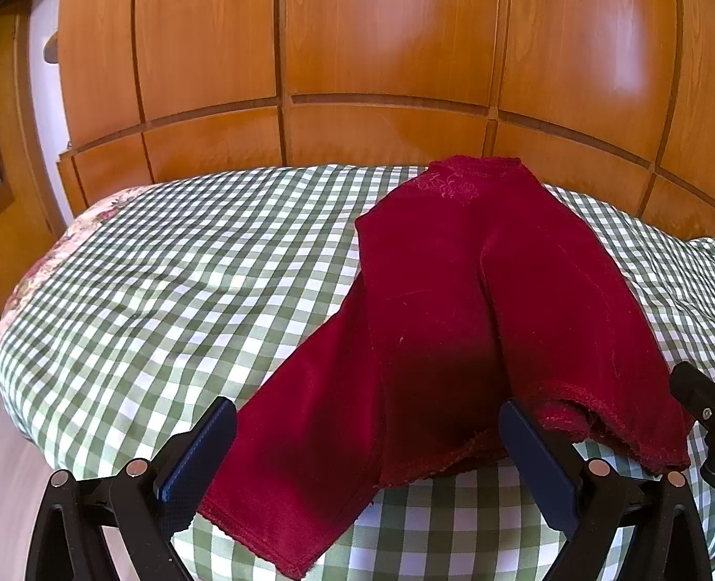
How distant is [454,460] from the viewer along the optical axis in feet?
0.442

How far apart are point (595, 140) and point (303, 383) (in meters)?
0.635

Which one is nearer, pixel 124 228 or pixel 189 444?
pixel 189 444

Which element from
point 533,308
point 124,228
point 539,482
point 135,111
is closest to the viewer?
point 539,482

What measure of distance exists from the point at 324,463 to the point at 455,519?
0.085 metres

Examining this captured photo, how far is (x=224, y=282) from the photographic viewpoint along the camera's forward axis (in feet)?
1.032

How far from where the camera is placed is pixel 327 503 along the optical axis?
0.144 metres

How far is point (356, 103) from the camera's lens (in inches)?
19.96

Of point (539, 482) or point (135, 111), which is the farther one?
point (135, 111)

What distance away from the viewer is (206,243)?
37.2 cm

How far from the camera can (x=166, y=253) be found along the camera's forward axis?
0.358 meters

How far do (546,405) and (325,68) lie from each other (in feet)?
1.919

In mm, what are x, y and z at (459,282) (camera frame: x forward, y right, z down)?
(247, 82, -7)

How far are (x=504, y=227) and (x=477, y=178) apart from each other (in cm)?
16.8

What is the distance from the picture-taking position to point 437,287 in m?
0.242

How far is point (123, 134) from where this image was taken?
23.12 inches

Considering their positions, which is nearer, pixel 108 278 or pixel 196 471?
pixel 196 471

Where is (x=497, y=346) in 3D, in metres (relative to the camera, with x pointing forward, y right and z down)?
(0.197, 0.094, 0.037)

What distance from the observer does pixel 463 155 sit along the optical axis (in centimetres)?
52.5

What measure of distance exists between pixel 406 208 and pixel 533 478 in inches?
12.37

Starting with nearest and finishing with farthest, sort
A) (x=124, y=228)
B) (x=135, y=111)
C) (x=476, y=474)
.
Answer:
(x=476, y=474), (x=124, y=228), (x=135, y=111)

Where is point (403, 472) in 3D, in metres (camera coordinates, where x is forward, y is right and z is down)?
(0.135, 0.022, 0.087)

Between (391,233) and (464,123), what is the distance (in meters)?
0.336
